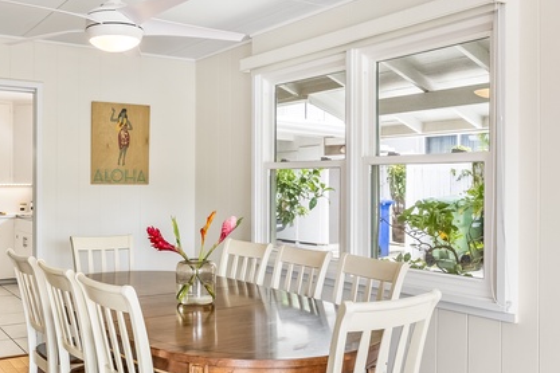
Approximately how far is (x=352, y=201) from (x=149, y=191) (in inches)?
81.4

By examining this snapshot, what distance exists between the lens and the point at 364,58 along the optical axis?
12.6 ft

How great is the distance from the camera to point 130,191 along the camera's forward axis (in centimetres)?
520

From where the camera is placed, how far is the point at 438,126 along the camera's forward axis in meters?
3.49

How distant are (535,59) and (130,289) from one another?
2.09m

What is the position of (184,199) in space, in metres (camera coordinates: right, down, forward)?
(-0.83, 0.11, 5.48)

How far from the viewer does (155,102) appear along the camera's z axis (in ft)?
17.3

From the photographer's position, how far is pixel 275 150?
4692 millimetres

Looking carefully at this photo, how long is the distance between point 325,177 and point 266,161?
58 centimetres

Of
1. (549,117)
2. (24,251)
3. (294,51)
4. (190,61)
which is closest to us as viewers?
(549,117)

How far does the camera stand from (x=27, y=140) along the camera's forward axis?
7971mm

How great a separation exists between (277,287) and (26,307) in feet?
4.30

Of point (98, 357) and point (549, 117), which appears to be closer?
point (98, 357)

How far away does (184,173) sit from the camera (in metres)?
5.47

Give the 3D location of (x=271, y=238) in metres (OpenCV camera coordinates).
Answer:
(-0.07, 0.37, 4.69)

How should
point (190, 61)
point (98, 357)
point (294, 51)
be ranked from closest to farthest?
point (98, 357) → point (294, 51) → point (190, 61)

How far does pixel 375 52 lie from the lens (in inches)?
150

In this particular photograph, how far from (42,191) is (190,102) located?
1497 millimetres

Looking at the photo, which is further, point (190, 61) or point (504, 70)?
point (190, 61)

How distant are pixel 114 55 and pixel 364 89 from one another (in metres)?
2.17

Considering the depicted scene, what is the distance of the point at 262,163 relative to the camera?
15.3 feet

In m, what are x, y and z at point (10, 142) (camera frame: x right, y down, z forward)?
(-3.56, -0.58, 8.11)
